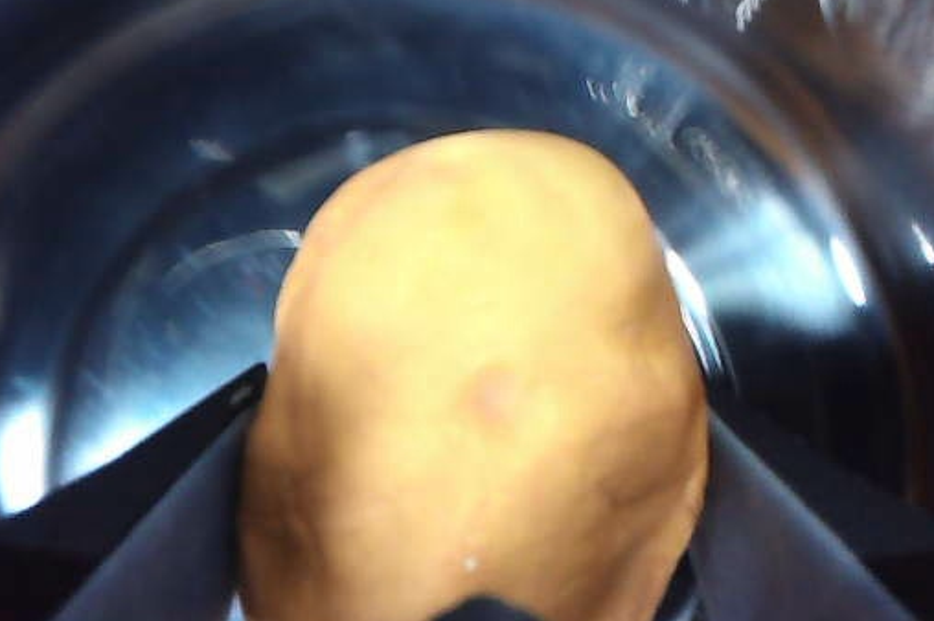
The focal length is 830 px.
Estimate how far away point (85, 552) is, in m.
0.08
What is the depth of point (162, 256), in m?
0.18
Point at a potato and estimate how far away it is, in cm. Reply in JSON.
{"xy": [475, 394], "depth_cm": 8.7}
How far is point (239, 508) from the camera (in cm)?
10.7
